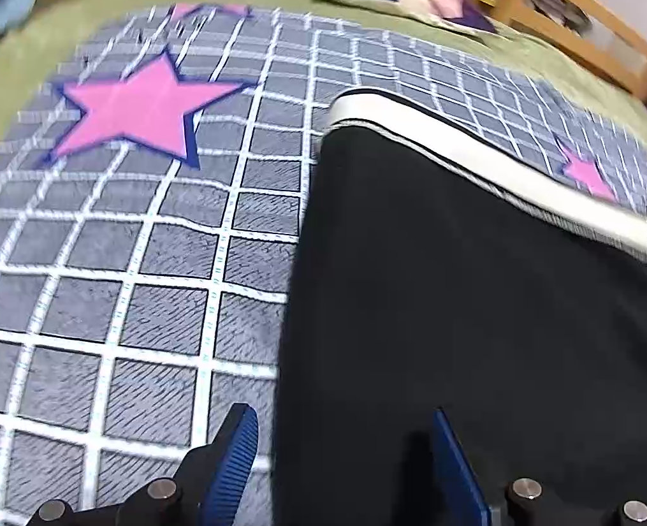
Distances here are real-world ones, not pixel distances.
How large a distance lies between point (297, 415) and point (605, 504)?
158 mm

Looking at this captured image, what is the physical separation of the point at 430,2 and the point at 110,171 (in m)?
0.701

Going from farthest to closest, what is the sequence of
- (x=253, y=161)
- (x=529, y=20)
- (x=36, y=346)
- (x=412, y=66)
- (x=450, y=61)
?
(x=529, y=20), (x=450, y=61), (x=412, y=66), (x=253, y=161), (x=36, y=346)

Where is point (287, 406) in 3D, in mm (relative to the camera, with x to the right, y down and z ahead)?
(-14, 53, 140)

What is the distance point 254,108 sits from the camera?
284 mm

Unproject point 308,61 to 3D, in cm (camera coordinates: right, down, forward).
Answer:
(-1.7, -20.0, 35.1)

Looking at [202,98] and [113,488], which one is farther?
[202,98]

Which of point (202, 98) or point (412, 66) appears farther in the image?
point (412, 66)

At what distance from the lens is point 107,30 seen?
34.7cm

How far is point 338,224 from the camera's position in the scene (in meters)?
0.184

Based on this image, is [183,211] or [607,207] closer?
[183,211]

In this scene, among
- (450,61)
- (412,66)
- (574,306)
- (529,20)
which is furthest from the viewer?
(529,20)

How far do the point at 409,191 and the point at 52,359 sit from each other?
0.636 feet

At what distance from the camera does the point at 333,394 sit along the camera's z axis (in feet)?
0.457

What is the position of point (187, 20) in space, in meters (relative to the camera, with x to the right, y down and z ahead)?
(-0.174, -0.309, 0.402)

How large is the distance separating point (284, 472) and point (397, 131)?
19.4cm

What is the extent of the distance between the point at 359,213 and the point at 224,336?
86 millimetres

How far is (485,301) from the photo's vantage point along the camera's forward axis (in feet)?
0.597

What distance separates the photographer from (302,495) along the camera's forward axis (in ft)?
0.390

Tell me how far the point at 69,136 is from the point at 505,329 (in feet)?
1.012

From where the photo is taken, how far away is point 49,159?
0.699 ft

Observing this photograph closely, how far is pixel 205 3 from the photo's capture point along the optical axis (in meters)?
0.504

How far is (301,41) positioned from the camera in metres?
0.381
